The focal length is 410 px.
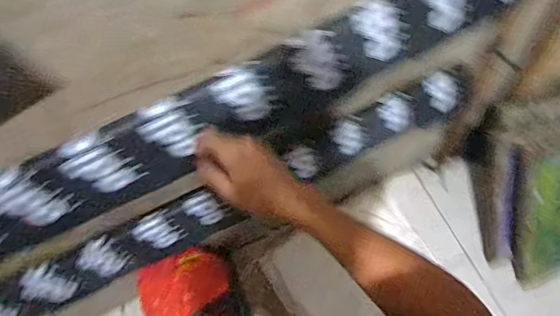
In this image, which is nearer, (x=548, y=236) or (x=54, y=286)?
(x=54, y=286)

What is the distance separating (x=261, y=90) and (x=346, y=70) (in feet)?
0.51

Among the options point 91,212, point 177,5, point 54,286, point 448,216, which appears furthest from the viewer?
point 448,216

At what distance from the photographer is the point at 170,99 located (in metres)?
0.64

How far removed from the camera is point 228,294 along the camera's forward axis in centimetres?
135.5

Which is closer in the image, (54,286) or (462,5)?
(462,5)

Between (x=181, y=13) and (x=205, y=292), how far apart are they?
0.96 metres

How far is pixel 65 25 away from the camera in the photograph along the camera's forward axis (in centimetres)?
56.1

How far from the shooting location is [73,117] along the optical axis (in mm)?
681

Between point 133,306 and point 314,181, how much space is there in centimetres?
81.1

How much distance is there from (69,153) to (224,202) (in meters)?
0.39

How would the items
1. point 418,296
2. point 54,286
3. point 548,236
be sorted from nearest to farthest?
1. point 418,296
2. point 54,286
3. point 548,236

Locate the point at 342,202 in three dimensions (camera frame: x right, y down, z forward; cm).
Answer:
(23.3, 16.2, 151.0)

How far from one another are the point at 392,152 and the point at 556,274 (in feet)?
2.30

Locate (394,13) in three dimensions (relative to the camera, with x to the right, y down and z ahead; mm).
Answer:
(188, -237, 648)

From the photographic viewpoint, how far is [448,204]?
1501 millimetres

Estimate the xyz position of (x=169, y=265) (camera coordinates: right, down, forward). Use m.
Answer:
(-0.327, 0.320, 1.314)

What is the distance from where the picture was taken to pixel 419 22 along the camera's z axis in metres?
0.67

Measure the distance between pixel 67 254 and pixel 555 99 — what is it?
50.31 inches

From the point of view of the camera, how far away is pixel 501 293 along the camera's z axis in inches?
55.45

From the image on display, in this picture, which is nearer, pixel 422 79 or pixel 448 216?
pixel 422 79

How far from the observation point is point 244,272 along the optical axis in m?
1.38

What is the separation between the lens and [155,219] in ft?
3.03
